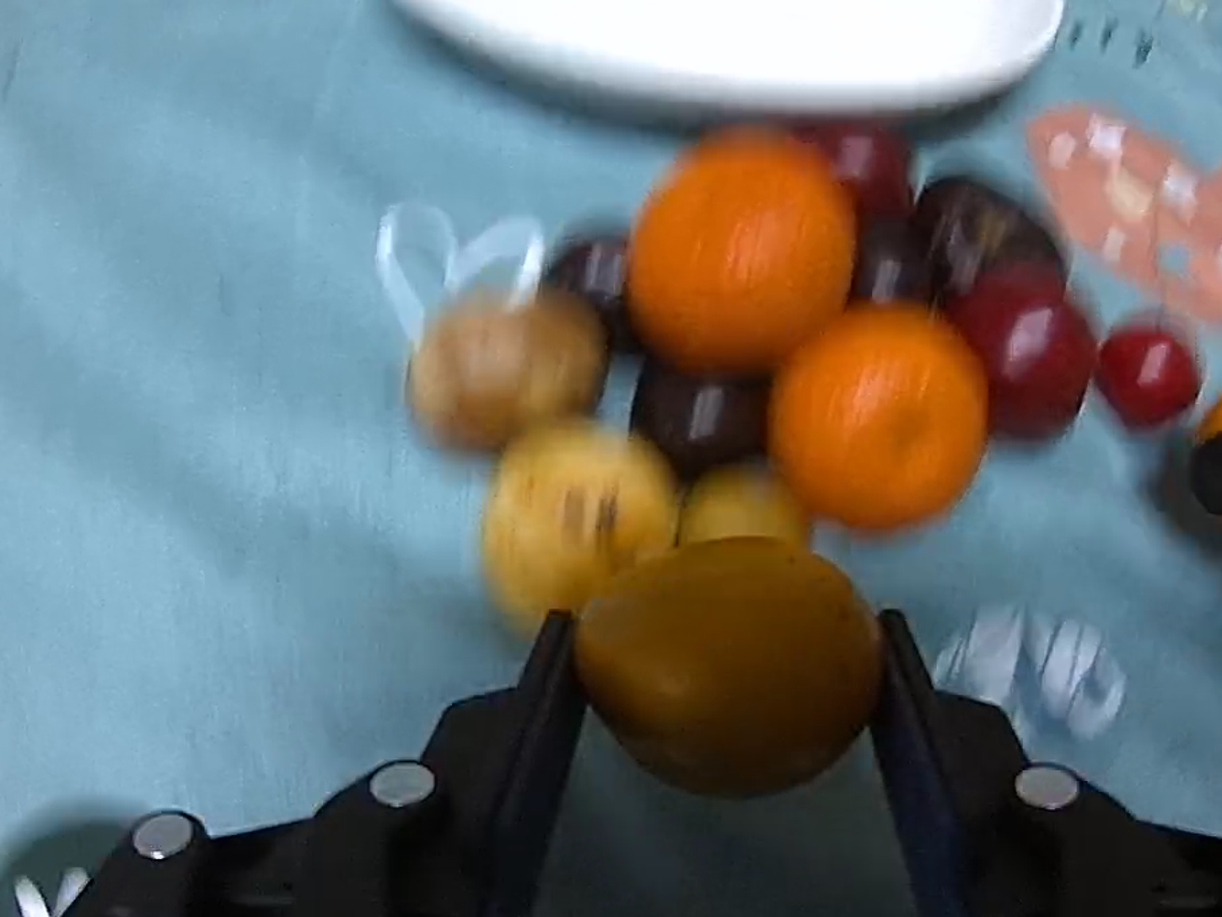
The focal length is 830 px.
> depth from camera for the brownish-yellow fruit
10.2cm
> Tell me the distance from the viewpoint to the counter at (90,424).
16.0cm
> Judging by the image, how wide do you think the brownish-yellow fruit is?
3.8cm
